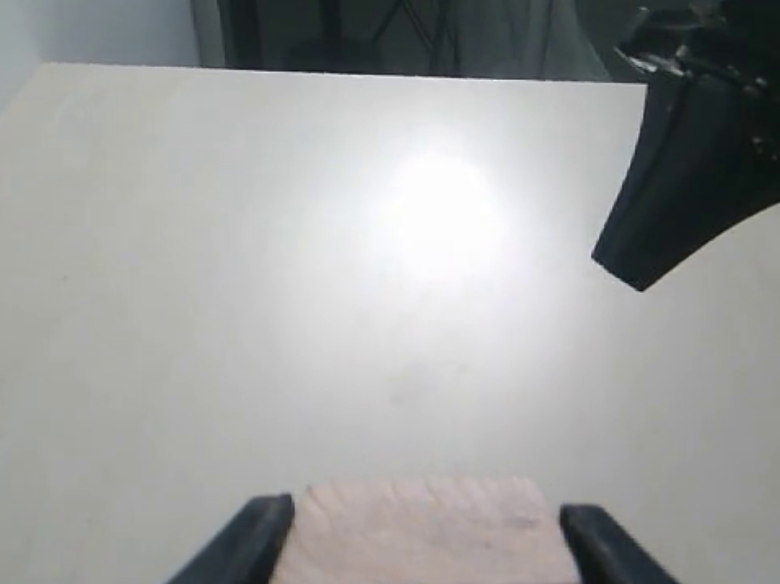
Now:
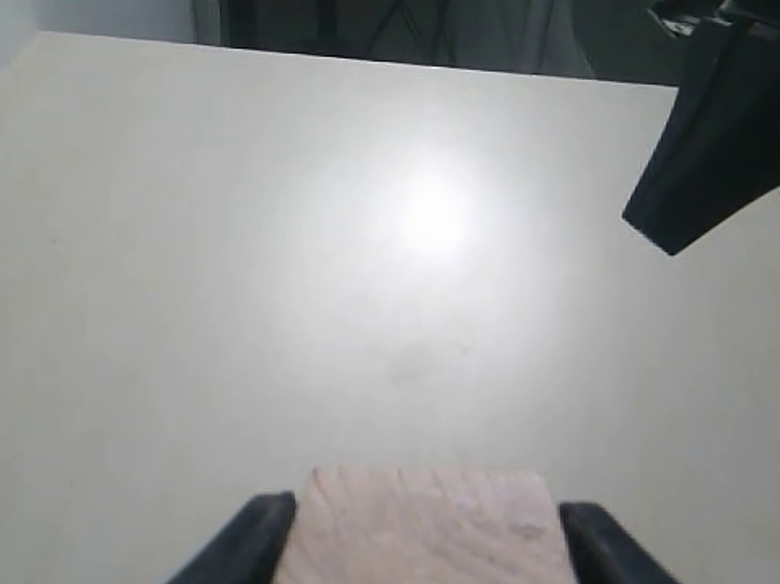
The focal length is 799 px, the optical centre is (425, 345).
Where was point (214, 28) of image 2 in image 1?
[218, 40]
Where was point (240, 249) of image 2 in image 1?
[245, 275]
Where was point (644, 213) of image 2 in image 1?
[612, 253]
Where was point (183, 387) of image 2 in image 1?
[194, 417]
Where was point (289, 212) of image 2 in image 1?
[292, 235]
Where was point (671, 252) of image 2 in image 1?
[641, 287]
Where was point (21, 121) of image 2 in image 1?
[32, 156]
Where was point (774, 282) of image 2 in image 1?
[770, 283]
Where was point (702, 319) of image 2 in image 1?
[698, 325]
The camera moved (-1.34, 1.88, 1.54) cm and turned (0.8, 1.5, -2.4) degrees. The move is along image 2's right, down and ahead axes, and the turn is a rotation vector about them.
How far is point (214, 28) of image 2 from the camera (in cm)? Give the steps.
Same point in image 1: (218, 40)
Lens distortion: small
With the camera's turn undone = (218, 40) rotated by (-0.8, -1.5, 2.4) degrees = (209, 42)
Disparity in y = 42 − 28 = 14 px
Pixels from centre = 42 − 345 = -303 px
Depth = (focal length × move down − pixels from centre × move ahead) / disparity = (799 × 1.88 − (-303) × 1.54) / 14 = (1502.12 − (-466.62)) / 14 = 1968.74 / 14 = 140.6 cm
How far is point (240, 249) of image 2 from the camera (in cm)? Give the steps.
Same point in image 1: (245, 275)
Lens distortion: small
With the camera's turn undone = (245, 275) rotated by (-0.8, -1.5, 2.4) degrees = (226, 278)
Disparity in y = 278 − 249 = 29 px
Pixels from centre = 278 − 345 = -67 px
Depth = (focal length × move down − pixels from centre × move ahead) / disparity = (799 × 1.88 − (-67) × 1.54) / 29 = (1502.12 − (-103.18)) / 29 = 1605.3 / 29 = 55.4 cm
